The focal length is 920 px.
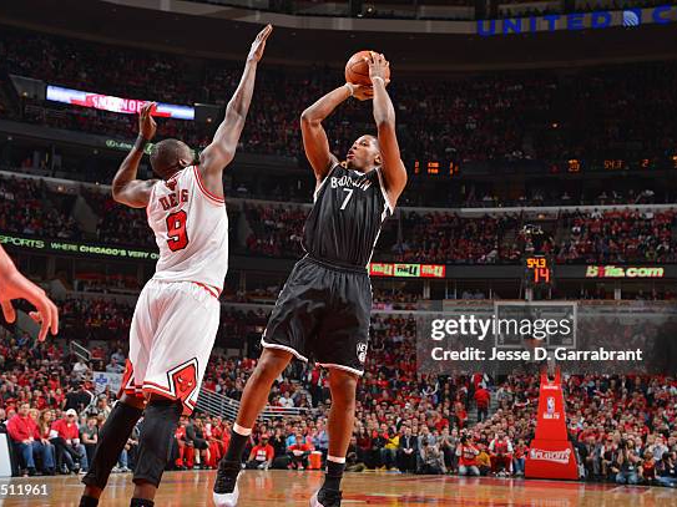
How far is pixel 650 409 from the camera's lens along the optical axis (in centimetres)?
2308

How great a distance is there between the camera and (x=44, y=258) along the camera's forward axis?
35.8 m

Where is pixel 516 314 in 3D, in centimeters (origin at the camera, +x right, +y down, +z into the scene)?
(402, 138, 2063)

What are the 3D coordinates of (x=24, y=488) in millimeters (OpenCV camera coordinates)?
(-3715, 2786, 10875)

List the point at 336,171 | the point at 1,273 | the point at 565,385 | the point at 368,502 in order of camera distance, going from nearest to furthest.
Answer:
1. the point at 1,273
2. the point at 336,171
3. the point at 368,502
4. the point at 565,385

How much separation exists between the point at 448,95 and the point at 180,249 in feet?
128

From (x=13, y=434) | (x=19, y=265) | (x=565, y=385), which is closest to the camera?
(x=13, y=434)

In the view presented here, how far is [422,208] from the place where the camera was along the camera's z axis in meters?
38.8

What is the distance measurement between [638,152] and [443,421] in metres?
20.2

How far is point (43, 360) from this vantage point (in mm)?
24519

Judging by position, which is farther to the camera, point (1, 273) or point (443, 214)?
point (443, 214)

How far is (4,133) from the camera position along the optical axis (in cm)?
3454

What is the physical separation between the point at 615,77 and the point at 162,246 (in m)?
39.0

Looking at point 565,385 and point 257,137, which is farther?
point 257,137

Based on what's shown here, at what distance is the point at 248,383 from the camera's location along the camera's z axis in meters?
5.33

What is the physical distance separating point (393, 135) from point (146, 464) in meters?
2.39

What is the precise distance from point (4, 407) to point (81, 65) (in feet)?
80.6

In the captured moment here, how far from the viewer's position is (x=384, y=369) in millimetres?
28768

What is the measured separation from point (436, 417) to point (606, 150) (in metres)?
20.0

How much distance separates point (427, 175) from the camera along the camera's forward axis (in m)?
39.1

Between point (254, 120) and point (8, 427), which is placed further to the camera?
point (254, 120)

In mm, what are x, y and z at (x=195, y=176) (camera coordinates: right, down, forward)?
(-786, -424, 5032)

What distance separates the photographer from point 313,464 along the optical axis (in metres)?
19.9
